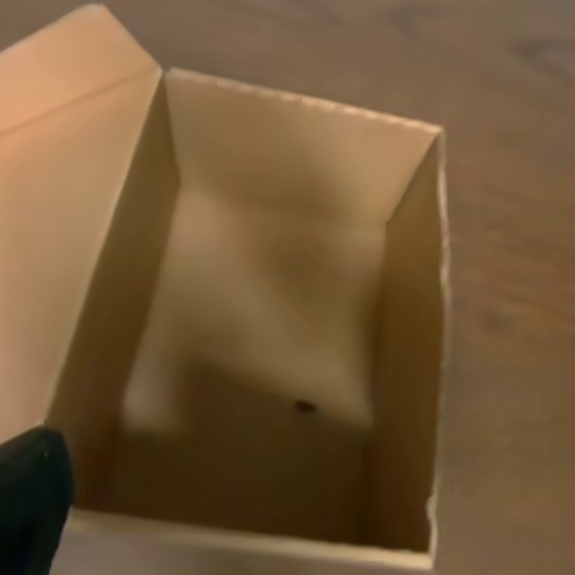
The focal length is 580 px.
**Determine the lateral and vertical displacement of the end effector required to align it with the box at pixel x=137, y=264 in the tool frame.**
left by 9.5 centimeters; down by 5.3 centimeters

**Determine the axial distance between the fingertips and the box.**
17.7 centimeters

